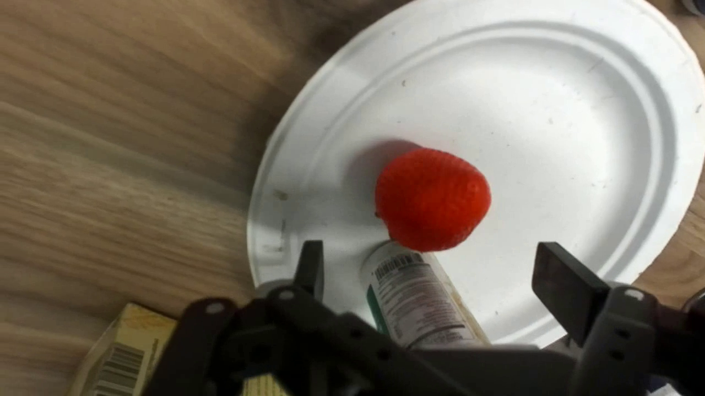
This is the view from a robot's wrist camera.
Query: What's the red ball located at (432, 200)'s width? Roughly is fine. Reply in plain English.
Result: Edge to edge, the red ball located at (432, 200) spans 0.04 m.
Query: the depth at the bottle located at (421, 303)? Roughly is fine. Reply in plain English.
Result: The distance between the lens and the bottle located at (421, 303) is 0.17 m.
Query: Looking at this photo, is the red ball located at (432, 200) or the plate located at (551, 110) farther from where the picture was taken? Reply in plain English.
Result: As for the red ball located at (432, 200) and the plate located at (551, 110), the farther away is the plate.
